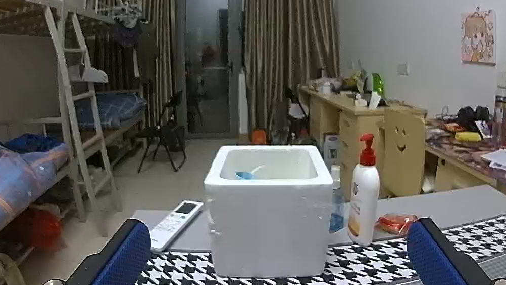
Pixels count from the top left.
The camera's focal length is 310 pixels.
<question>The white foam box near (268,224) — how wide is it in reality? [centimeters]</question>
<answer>16.6 centimeters</answer>
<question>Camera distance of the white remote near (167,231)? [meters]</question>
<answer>0.527 meters</answer>
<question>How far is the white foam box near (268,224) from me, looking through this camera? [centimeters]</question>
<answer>41.4 centimeters</answer>
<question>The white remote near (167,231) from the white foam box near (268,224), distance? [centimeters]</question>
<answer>22.8 centimeters</answer>
